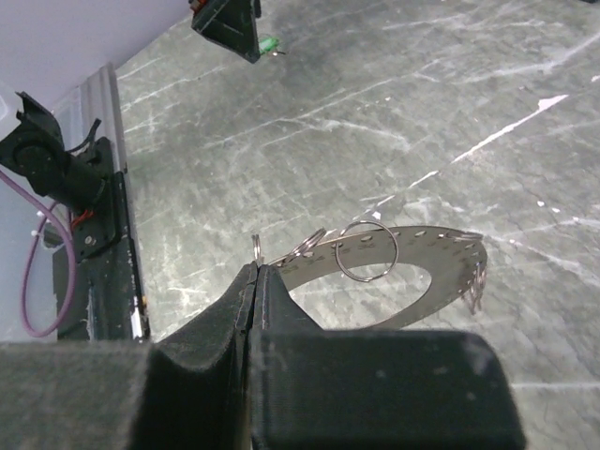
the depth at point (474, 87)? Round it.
15 inches
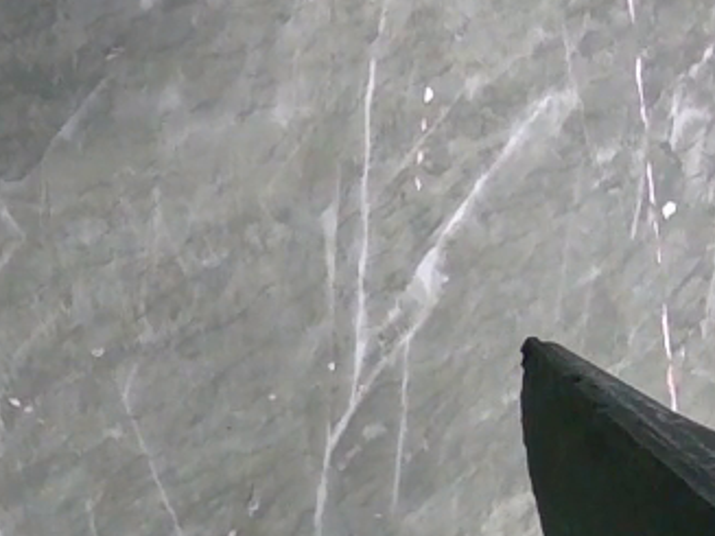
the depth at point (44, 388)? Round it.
10 inches
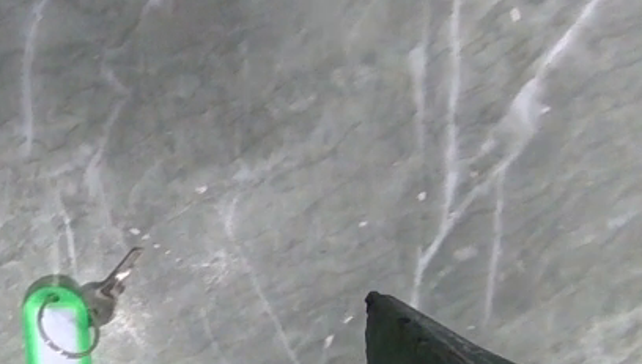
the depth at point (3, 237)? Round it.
8 inches
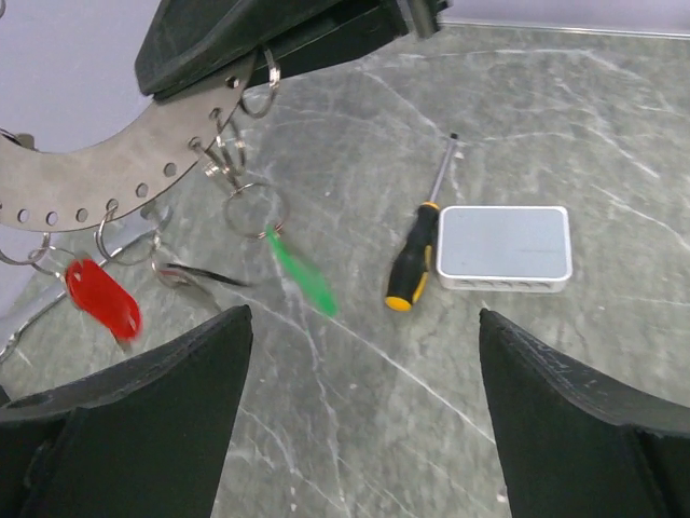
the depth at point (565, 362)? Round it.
4 inches
